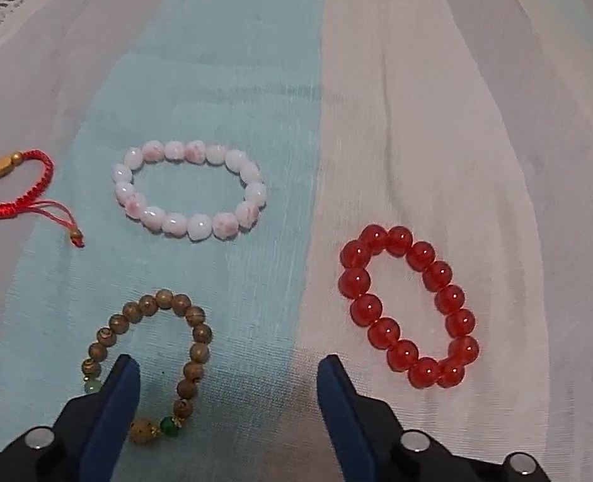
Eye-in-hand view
Q1. What's the camera depth reading for pixel (203, 215)?
A1. 7.0 inches

Q2. In the actual world, pixel (378, 4) is how far from pixel (350, 31)?
A2. 3.3 inches

Q3. Pixel (241, 247) vs pixel (101, 75): is the first one nearer the camera? Write 1 for yes and 0 for no.
A3. 1

